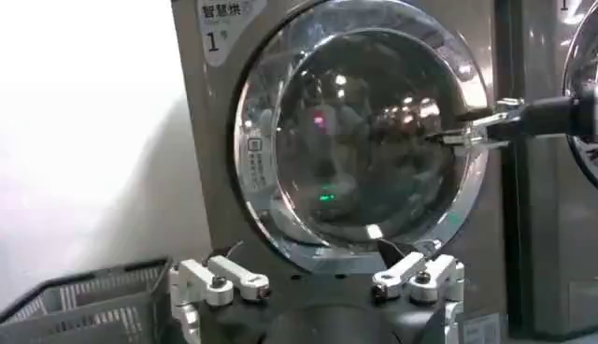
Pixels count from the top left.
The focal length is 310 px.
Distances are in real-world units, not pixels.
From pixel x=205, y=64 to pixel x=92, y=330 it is 80 cm.
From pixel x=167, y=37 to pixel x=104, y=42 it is 26 cm.
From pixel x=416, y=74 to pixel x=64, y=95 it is 140 cm.
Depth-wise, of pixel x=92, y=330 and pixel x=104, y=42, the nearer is pixel x=92, y=330.
